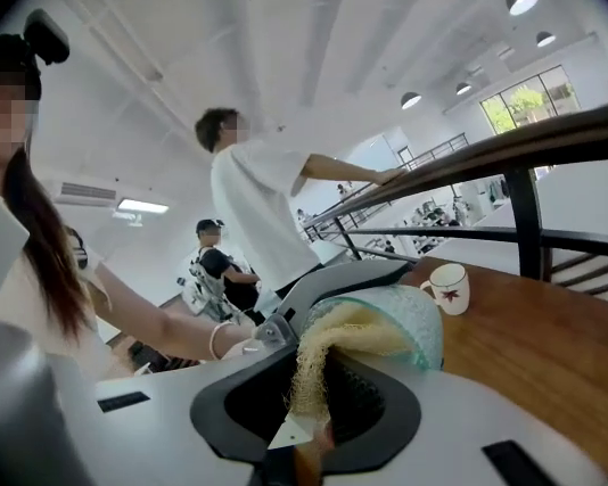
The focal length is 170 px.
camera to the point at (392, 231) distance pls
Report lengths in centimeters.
The point at (392, 231) appears at a camera distance of 83.7 centimeters.
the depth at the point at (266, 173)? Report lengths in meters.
The range from the camera to the point at (266, 173) is 0.653 meters.
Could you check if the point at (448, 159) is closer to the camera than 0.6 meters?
yep
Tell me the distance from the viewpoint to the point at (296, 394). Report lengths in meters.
From the viewpoint of this photo, the point at (296, 394) is 0.078 meters away.
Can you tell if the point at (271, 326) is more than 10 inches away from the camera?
nope
